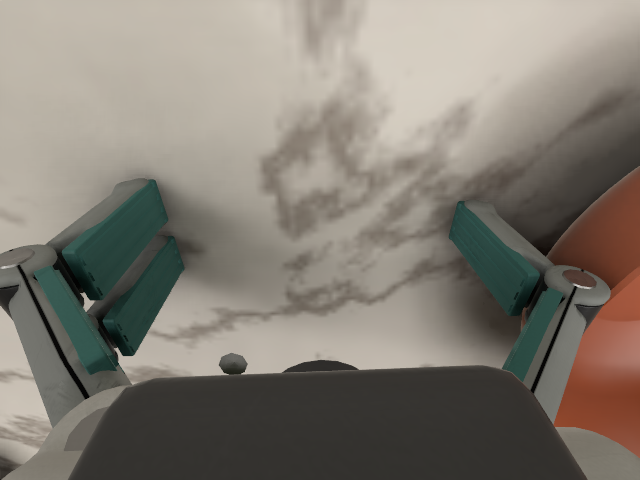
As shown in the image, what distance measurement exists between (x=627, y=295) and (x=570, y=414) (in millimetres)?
66

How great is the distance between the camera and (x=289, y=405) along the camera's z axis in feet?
0.068

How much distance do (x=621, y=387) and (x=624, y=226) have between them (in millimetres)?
137

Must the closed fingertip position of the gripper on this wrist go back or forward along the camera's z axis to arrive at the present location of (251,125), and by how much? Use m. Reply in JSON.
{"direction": "back", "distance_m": 0.023}

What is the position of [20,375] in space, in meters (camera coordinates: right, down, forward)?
(-0.180, 0.081, 0.185)

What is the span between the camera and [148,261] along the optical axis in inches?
4.61

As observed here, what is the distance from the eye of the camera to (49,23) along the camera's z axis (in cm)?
9.1

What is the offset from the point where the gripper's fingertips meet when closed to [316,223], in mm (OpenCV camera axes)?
(1, 0, 0)

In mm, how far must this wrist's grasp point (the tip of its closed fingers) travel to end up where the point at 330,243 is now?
13

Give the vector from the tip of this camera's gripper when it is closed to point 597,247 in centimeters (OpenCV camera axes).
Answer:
(8.8, 1.0, -3.8)

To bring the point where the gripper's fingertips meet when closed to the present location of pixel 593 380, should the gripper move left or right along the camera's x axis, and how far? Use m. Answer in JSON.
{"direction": "right", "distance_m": 0.151}

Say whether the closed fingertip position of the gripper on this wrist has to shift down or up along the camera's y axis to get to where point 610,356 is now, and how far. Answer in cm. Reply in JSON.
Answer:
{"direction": "down", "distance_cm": 7.1}

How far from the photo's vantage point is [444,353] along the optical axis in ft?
0.614

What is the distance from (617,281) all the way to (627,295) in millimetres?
104

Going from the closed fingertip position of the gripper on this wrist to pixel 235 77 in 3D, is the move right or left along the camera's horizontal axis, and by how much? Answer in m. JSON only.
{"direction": "left", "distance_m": 0.025}

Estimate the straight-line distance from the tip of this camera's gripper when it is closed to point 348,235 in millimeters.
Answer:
17

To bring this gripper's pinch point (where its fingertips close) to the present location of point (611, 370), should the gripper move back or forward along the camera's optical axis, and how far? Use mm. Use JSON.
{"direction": "forward", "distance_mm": 37}

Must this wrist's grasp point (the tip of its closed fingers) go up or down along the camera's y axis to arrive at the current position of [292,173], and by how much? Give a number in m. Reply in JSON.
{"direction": "up", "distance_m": 0.019}

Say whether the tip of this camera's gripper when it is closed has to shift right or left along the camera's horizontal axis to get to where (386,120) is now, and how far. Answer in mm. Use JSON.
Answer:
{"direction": "right", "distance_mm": 27}

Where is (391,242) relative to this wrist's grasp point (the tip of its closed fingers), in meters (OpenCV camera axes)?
(0.035, 0.009, 0.007)
